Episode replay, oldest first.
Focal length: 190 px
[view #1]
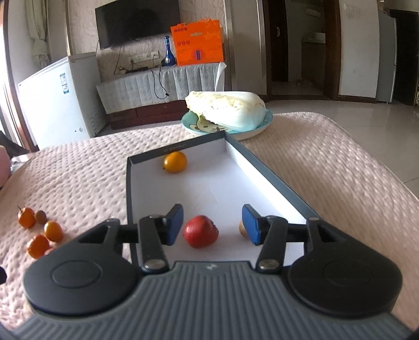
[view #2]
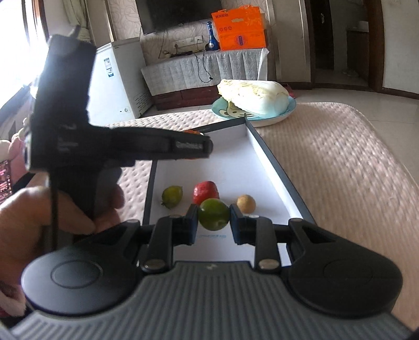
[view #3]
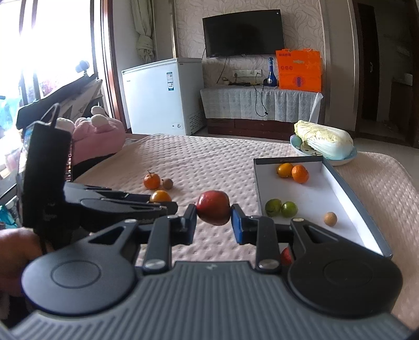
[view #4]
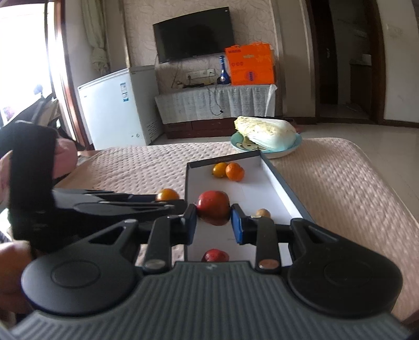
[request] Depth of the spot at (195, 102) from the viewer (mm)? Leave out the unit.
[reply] 1857
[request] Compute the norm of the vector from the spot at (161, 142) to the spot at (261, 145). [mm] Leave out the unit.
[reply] 1719
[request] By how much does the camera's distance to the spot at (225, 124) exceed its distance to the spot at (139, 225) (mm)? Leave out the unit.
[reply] 1786
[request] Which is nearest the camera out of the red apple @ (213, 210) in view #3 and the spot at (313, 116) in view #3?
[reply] red apple @ (213, 210) in view #3
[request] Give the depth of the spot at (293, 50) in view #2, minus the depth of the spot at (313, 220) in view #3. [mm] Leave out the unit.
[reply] 1364
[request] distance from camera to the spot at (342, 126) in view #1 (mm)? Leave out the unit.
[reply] 1536
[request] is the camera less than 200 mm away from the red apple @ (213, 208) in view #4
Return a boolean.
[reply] true
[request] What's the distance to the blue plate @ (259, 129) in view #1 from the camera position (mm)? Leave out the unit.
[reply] 367
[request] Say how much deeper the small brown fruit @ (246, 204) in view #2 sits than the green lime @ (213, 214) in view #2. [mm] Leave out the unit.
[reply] 94
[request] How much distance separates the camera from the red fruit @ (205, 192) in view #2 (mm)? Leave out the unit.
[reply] 236
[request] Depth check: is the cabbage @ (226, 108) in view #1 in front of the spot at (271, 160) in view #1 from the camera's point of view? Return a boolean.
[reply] false
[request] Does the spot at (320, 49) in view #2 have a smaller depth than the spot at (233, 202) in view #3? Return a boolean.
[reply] false
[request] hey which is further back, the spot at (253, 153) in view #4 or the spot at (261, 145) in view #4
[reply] spot at (261, 145) in view #4
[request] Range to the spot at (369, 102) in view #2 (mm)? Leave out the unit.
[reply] 1502
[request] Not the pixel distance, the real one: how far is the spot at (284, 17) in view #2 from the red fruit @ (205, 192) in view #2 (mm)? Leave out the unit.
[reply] 2038
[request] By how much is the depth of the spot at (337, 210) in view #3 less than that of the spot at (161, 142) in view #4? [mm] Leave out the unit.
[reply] 1779
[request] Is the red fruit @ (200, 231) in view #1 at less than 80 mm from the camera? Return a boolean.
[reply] false
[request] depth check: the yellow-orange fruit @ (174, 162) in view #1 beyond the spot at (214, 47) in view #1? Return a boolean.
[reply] false
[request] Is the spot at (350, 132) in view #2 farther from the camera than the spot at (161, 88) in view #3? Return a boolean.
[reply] false
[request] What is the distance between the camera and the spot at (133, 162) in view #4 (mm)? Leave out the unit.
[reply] 586
